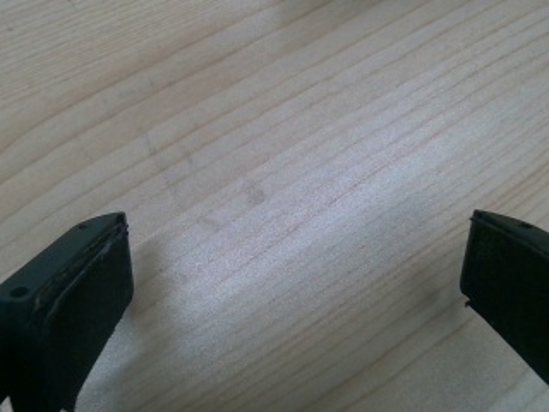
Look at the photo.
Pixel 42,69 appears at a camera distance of 0.13 m.
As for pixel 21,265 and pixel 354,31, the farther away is pixel 354,31.
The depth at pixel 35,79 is 0.13 m.
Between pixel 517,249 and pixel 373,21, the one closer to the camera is pixel 517,249.
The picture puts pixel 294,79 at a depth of 0.13 m.
